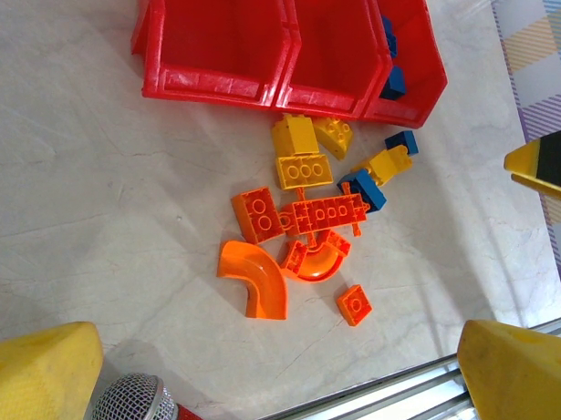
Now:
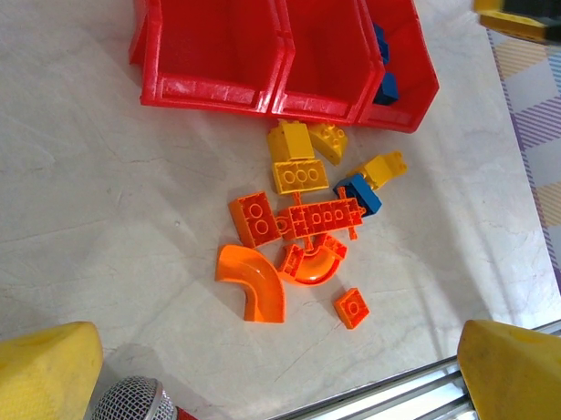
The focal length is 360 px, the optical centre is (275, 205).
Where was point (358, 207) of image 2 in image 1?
[362, 203]
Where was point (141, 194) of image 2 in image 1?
[143, 188]
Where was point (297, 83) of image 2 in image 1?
[303, 76]
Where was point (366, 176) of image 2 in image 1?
[371, 171]
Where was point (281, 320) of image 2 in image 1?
[283, 316]
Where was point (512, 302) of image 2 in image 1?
[514, 300]
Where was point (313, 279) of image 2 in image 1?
[316, 275]
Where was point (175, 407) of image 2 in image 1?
[176, 404]
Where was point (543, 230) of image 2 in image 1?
[547, 227]
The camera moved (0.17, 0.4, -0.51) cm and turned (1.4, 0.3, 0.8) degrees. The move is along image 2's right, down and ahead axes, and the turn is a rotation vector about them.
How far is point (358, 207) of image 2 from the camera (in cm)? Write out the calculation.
Match in image 1: (362, 203)
Lens distortion: small
Corrected for the turn = (362, 203) rotated by (-1.4, -0.3, -0.8) degrees = (360, 211)
Shift in y = 211 - 207 = 4 px, too small to triangulate
Estimated depth ~ 40.1 cm
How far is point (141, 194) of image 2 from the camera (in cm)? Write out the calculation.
Match in image 1: (143, 188)
Lens distortion: small
Corrected for the turn = (143, 188) rotated by (-1.4, -0.3, -0.8) degrees = (141, 199)
Shift in y = 199 - 194 = 5 px, too small to triangulate
Estimated depth ~ 30.1 cm
